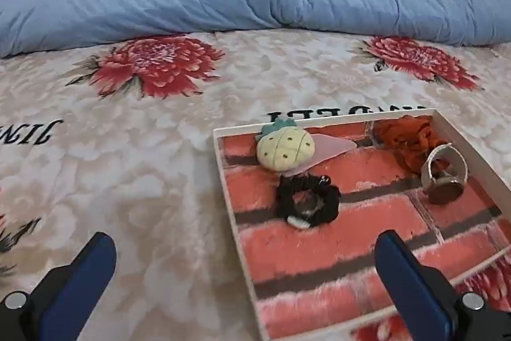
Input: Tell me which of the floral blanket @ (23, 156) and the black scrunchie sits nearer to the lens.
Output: the black scrunchie
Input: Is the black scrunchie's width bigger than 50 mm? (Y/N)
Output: Y
